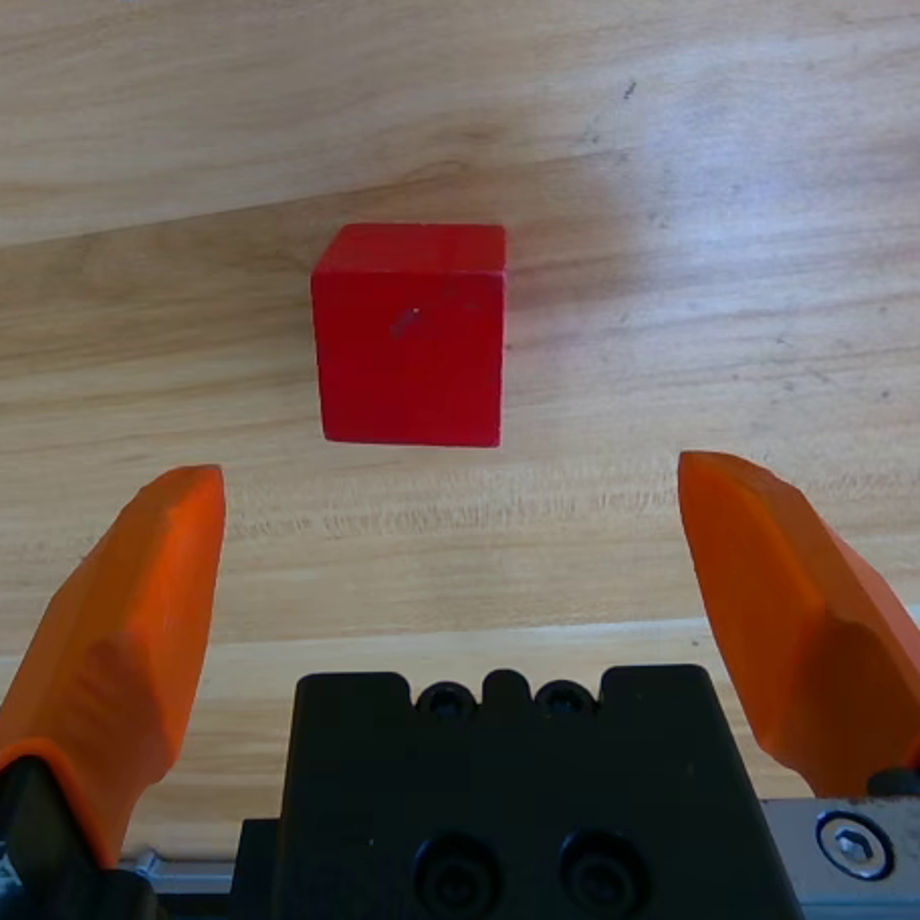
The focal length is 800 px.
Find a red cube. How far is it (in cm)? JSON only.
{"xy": [408, 295], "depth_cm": 15.3}
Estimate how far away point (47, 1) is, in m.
0.18
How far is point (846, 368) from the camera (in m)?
0.20
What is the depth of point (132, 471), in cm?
24.0
